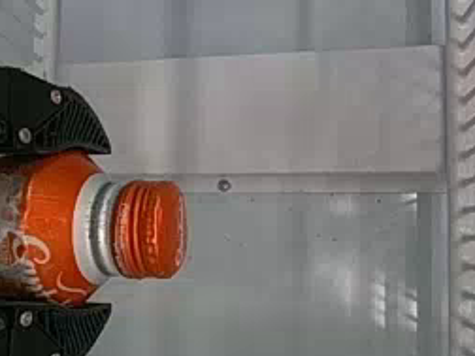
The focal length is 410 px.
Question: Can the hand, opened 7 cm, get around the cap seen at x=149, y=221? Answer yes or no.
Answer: yes

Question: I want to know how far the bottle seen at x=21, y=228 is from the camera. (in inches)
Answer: 5.3

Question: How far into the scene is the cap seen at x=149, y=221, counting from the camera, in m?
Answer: 0.147

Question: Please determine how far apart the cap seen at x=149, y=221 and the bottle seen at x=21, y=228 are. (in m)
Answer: 0.042

